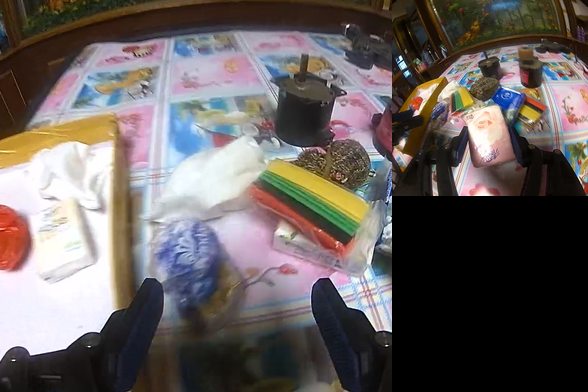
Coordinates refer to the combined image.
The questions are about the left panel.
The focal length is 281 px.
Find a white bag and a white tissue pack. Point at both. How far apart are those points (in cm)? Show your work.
White bag: pixel (216, 175), depth ≈ 19.4 cm
White tissue pack: pixel (64, 242), depth ≈ 18.3 cm
Difference across the image ≈ 12.7 cm
Depth difference = 19.4 − 18.3 = 1.1 cm
Straight-line distance = √(difference across the image² + depth difference²) = √(12.7² + 1.1²) = 12.7 cm
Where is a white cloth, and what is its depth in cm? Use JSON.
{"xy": [70, 170], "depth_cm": 22.3}
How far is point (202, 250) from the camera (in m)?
0.176
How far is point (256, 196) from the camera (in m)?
0.202
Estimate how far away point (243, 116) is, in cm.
32.3
